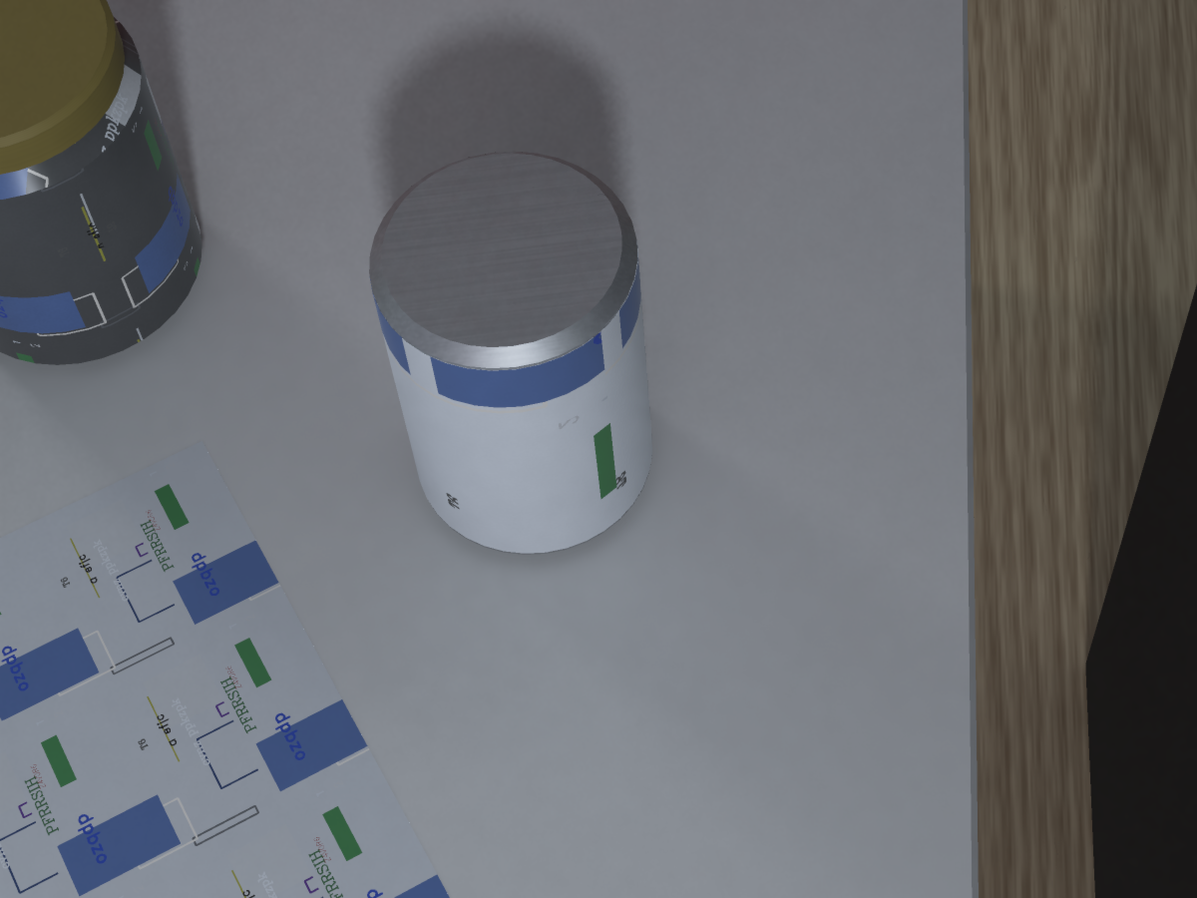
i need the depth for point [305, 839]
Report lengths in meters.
0.62 m
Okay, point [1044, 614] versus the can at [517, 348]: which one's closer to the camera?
The can at [517, 348]
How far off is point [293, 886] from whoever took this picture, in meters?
0.62 m
